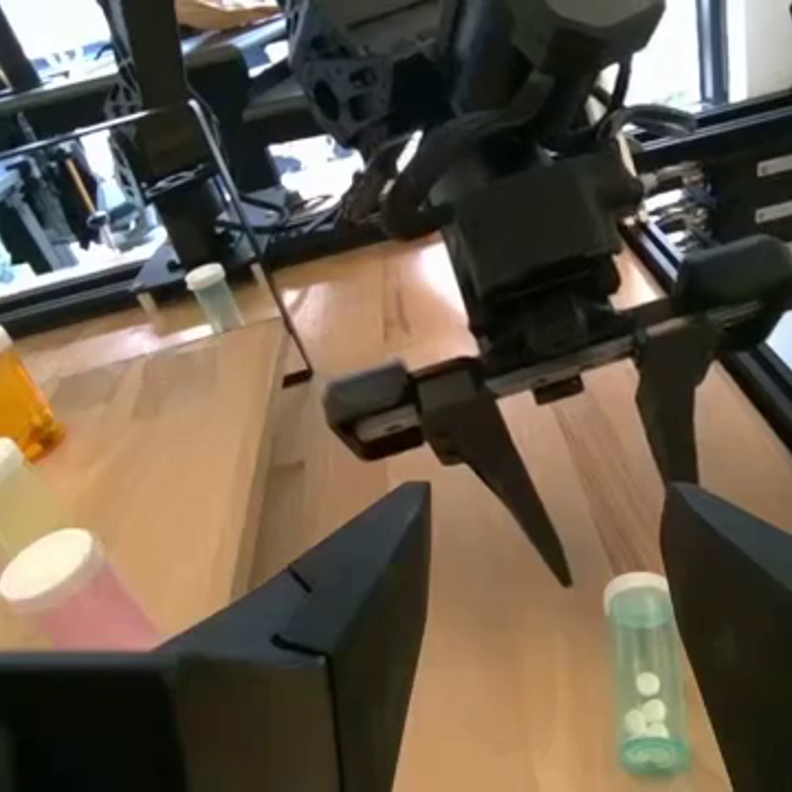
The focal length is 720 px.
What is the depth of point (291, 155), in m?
1.039
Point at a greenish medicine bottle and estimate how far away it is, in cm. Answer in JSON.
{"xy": [654, 751], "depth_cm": 22.3}
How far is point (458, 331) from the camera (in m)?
0.484
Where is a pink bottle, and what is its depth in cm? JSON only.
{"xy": [62, 586], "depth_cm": 20.3}
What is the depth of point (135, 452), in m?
0.365
